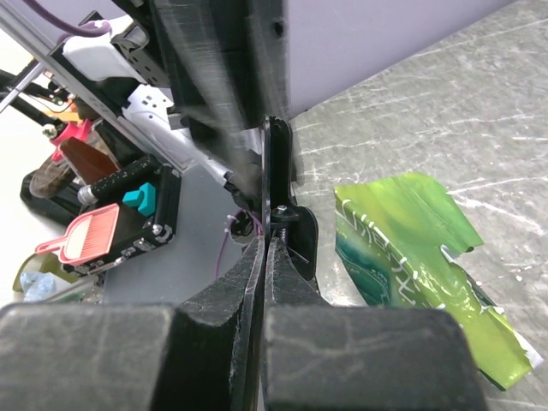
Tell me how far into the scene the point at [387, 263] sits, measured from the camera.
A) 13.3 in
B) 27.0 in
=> A) 13.3 in
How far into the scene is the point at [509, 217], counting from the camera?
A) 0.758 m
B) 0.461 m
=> B) 0.461 m
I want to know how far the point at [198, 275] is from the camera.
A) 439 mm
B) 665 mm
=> B) 665 mm
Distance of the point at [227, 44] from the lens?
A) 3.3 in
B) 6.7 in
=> B) 6.7 in
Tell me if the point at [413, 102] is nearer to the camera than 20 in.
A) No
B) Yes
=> A) No
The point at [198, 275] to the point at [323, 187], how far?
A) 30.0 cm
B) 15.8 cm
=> A) 30.0 cm
